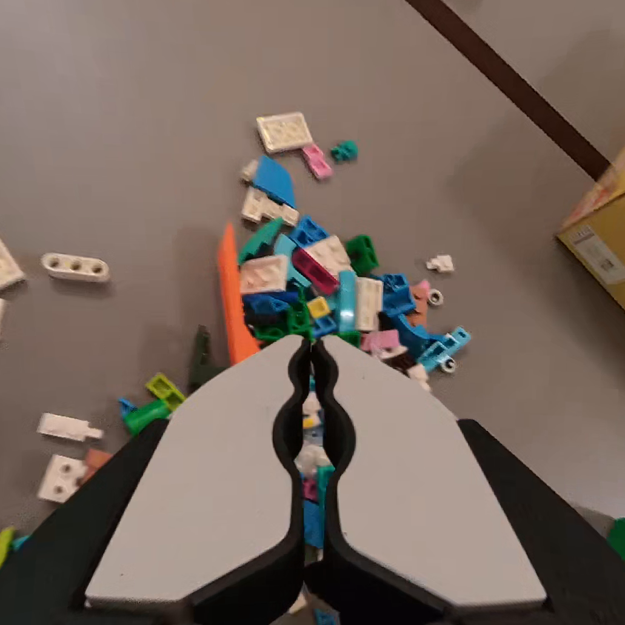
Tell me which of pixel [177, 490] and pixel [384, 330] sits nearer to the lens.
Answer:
pixel [177, 490]
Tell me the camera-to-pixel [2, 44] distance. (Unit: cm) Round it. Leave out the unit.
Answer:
23
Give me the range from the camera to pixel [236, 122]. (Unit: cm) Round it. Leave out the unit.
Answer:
25
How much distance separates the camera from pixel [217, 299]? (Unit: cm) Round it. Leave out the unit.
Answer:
22
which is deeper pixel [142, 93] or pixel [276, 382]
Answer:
pixel [142, 93]
